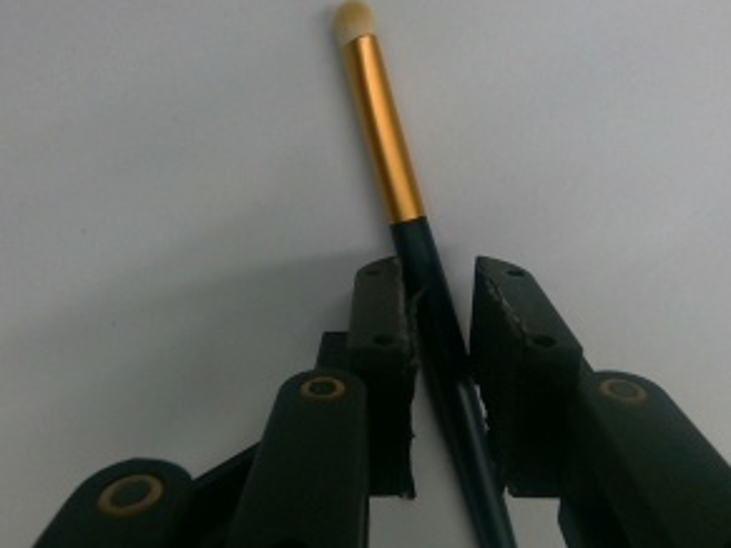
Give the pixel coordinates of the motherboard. I don't see any motherboard in this image.
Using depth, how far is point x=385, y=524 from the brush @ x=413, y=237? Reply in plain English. Best guess: 2.4 inches.
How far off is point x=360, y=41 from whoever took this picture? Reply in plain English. Point x=360, y=41 sits about 4.3 inches away.
